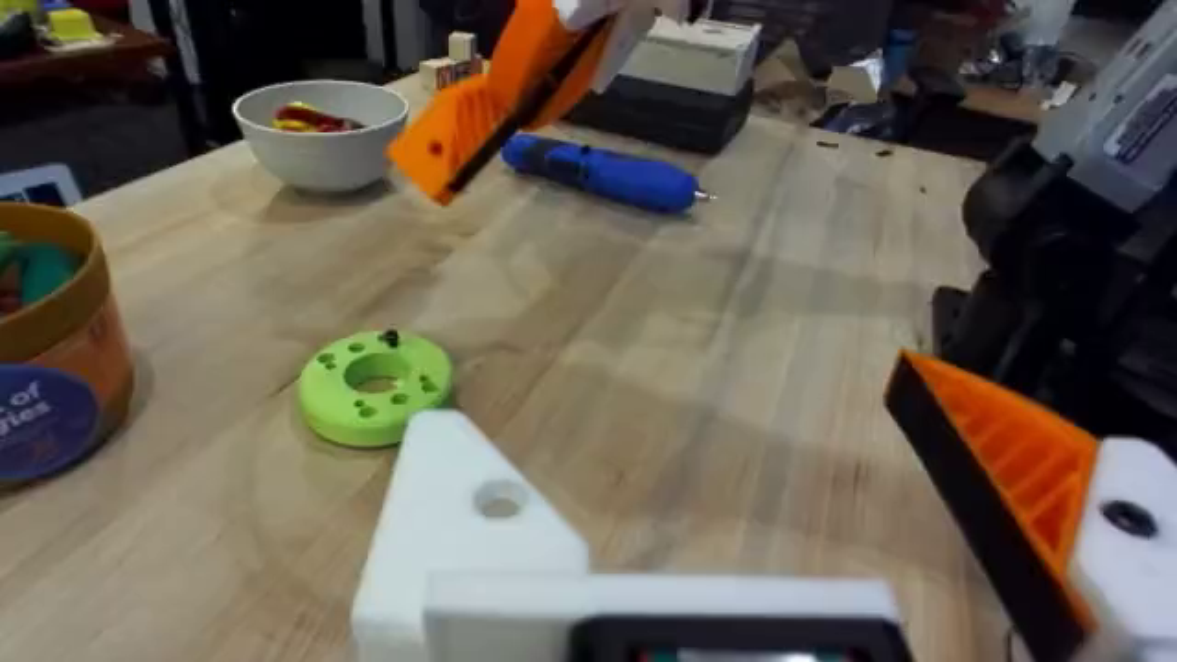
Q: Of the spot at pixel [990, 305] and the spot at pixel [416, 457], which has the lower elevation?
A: the spot at pixel [990, 305]
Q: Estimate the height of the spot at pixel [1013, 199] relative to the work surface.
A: 14.1cm
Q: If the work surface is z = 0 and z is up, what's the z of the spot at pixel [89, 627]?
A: 0.0cm
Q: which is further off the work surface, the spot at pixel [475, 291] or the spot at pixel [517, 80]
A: the spot at pixel [517, 80]
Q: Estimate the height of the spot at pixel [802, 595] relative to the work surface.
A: 20.9cm
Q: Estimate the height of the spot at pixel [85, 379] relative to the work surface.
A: 5.0cm
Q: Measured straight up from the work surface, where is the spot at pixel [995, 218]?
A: 12.9cm
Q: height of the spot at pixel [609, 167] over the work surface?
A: 3.5cm
